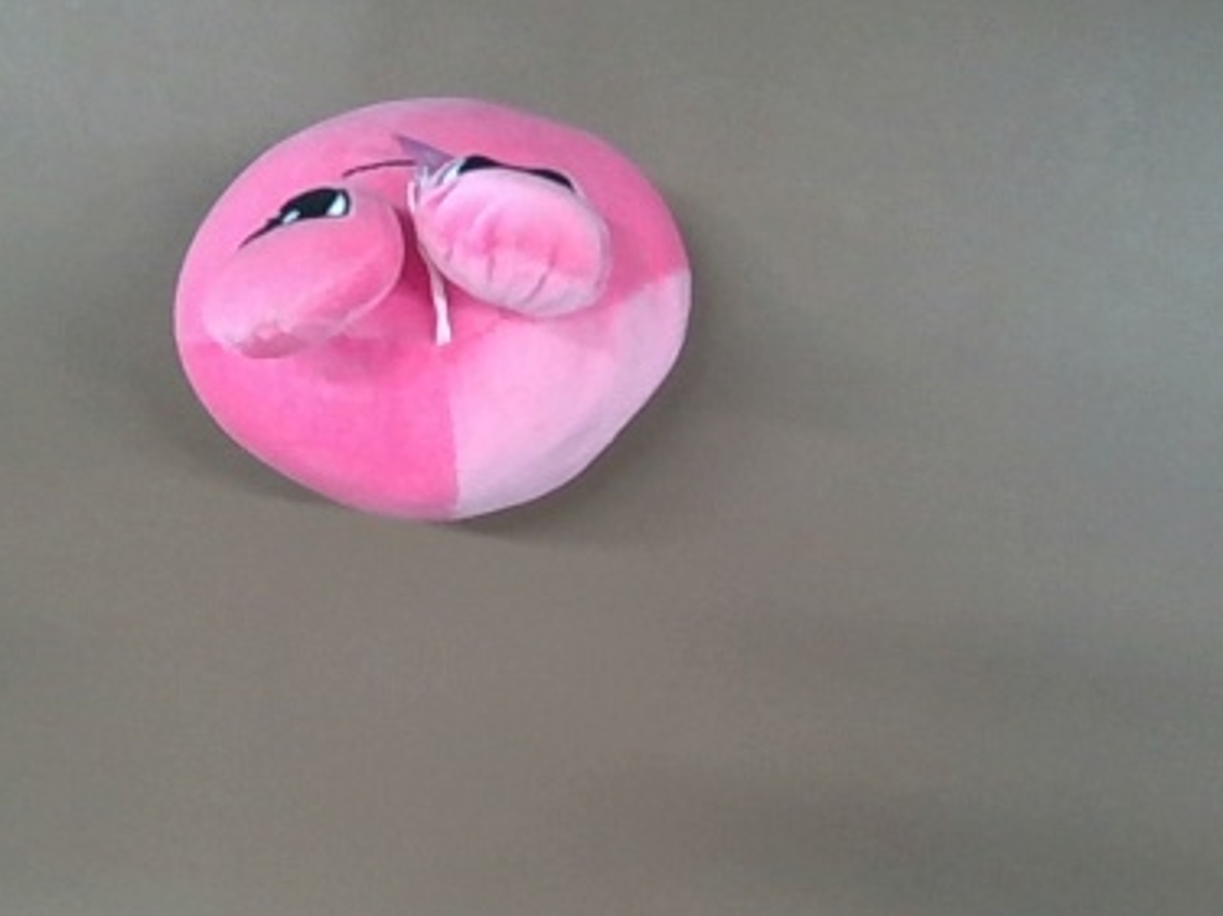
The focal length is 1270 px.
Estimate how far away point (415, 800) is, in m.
0.59
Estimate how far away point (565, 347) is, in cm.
40.2
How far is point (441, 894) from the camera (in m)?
0.61
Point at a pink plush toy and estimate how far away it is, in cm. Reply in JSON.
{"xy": [435, 295], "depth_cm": 37.5}
